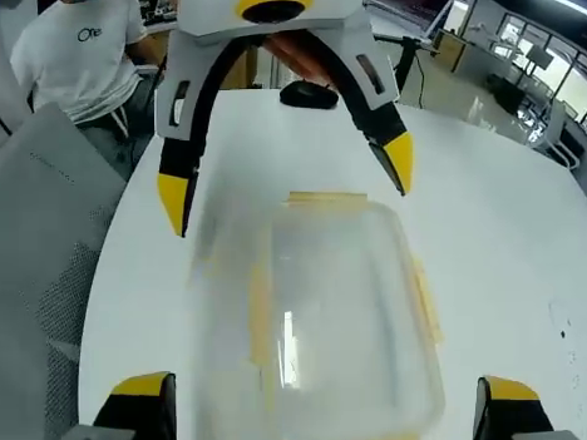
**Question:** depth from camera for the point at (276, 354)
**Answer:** That's 19.2 cm.

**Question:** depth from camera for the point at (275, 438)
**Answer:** That's 15.0 cm.

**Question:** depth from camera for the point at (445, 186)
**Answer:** That's 34.0 cm.

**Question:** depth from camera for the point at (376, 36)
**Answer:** That's 41.0 cm.

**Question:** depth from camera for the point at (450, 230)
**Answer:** That's 29.0 cm.

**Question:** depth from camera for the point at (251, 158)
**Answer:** That's 33.7 cm.

